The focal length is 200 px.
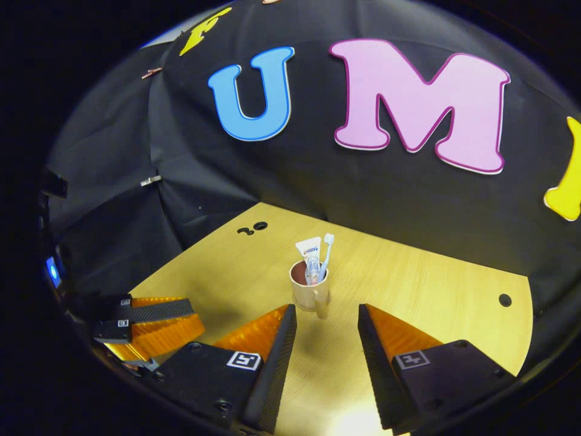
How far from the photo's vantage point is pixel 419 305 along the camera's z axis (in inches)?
12.96

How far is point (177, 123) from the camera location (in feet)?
2.147

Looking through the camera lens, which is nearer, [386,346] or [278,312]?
[386,346]

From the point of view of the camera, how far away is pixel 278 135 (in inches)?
19.01

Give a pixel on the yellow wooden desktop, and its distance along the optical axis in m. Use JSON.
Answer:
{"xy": [421, 290], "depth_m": 0.362}

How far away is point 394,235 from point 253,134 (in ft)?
1.749

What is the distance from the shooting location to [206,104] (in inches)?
20.52

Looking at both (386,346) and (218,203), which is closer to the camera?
(386,346)

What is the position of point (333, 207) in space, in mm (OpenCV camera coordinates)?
(129, -37, 574)

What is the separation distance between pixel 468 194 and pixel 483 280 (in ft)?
1.005

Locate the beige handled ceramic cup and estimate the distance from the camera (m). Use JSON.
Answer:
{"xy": [310, 290], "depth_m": 0.351}

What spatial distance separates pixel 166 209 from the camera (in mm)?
875

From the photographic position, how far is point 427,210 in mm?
379

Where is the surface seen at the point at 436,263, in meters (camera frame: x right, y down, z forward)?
(0.402, 0.147, 0.419)

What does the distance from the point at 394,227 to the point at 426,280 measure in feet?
0.629

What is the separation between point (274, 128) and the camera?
46.2 centimetres

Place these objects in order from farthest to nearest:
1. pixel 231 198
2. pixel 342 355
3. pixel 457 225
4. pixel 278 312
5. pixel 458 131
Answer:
1. pixel 231 198
2. pixel 457 225
3. pixel 342 355
4. pixel 458 131
5. pixel 278 312

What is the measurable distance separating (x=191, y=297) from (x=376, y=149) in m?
0.622

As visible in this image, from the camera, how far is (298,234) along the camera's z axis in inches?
25.53
